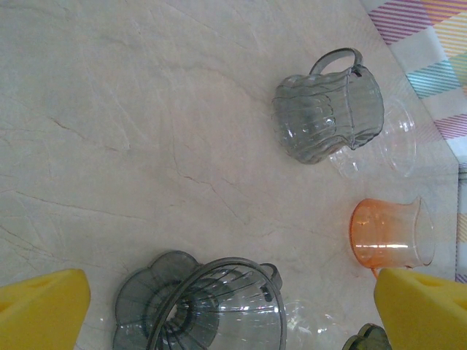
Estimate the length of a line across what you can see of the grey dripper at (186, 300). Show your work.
Actual size ≈ 11.9 cm
Edges: (115, 300), (282, 300)
Size in the image = 282 - 115 = 167 px
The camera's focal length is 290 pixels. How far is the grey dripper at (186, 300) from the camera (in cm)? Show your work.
Depth = focal length × actual size / size in the image = 290 × 11.9 / 167 = 20.7 cm
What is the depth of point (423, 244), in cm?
36.3
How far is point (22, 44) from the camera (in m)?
0.19
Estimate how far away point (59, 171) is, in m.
0.20
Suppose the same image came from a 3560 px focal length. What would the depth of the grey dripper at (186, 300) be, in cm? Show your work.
Depth = focal length × actual size / size in the image = 3560 × 11.9 / 167 = 253.7 cm
